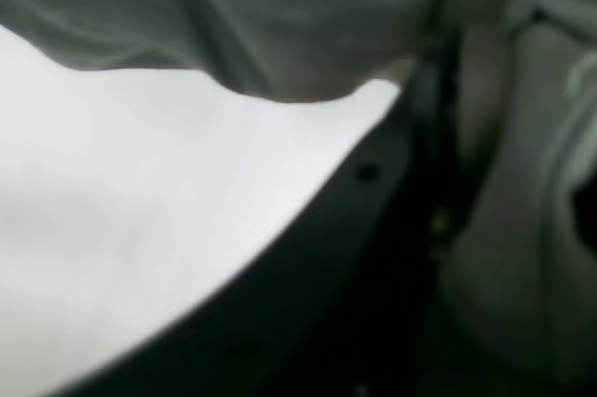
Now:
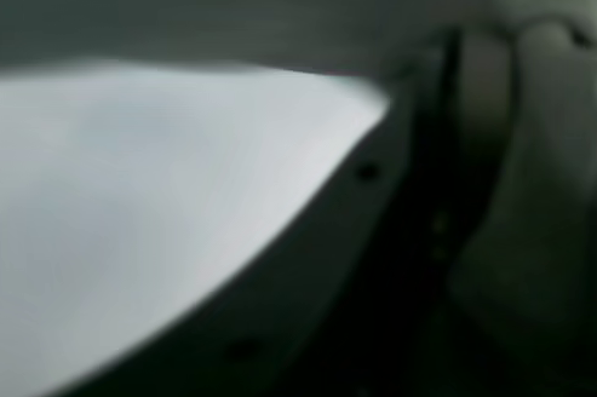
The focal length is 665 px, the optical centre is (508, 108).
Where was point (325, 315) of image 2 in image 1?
on the gripper
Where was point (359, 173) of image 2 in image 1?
on the gripper
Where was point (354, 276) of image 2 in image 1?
on the gripper
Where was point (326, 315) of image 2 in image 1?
on the gripper
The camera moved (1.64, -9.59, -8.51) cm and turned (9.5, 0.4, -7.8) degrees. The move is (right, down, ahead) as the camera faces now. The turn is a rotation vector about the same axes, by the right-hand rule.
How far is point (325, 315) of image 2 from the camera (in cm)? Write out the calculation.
In image 1: it moves with the camera, so can't triangulate
Depth by eye: about 6.2 cm
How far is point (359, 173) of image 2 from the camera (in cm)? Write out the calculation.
In image 1: it moves with the camera, so can't triangulate
Depth by eye: about 8.8 cm
